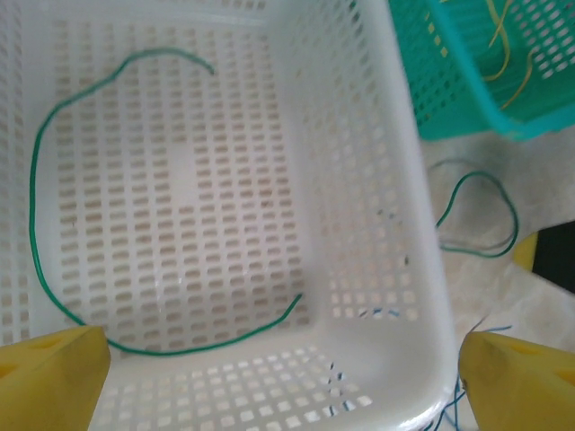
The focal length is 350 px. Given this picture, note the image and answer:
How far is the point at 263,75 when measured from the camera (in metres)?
0.306

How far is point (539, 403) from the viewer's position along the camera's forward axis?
2.64 inches

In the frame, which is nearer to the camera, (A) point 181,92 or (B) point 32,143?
(B) point 32,143

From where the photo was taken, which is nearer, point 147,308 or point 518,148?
point 147,308

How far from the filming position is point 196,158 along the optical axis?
0.900ft

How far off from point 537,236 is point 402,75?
6.85 inches

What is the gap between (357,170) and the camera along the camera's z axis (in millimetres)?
240

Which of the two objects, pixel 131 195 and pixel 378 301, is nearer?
pixel 378 301

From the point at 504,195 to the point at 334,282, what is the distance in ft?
0.764

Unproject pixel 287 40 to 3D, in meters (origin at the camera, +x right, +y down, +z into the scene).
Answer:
(0.005, -0.152, 0.301)

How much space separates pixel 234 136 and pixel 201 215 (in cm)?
7.1

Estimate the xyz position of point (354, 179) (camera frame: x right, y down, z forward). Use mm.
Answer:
(50, -27, 243)

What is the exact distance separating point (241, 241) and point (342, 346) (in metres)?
0.108

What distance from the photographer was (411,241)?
0.667ft

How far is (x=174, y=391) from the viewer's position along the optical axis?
21.3cm

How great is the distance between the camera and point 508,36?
41.2 cm

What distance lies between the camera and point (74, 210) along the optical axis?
242 millimetres
